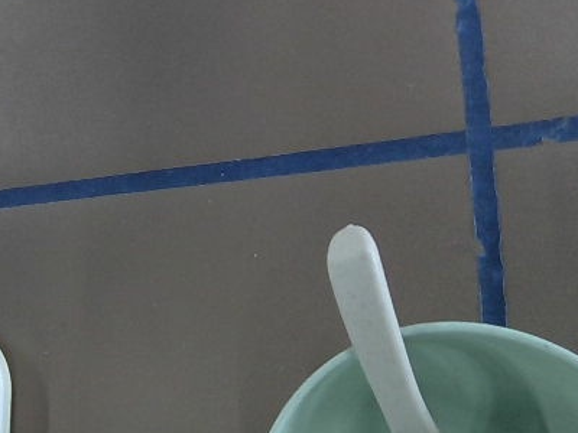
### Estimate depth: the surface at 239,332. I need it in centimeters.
29.3

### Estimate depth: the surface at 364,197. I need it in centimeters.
28.5

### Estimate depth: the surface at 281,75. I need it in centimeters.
30.9

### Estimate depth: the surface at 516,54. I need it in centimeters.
27.7

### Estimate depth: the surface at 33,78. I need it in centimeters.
35.7

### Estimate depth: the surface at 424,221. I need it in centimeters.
27.5

